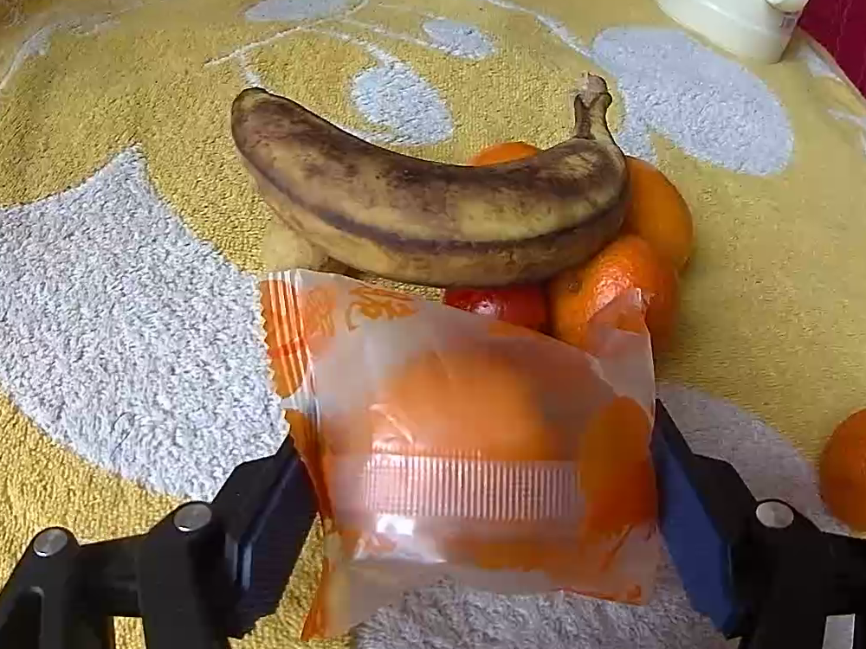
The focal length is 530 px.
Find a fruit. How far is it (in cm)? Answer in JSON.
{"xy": [625, 264], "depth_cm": 13.4}
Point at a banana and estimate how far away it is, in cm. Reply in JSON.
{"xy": [390, 213], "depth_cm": 11.5}
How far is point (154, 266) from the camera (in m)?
0.146
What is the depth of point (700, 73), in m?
0.295
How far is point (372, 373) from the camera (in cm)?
9.3
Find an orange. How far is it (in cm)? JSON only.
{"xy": [659, 213], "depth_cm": 15.8}
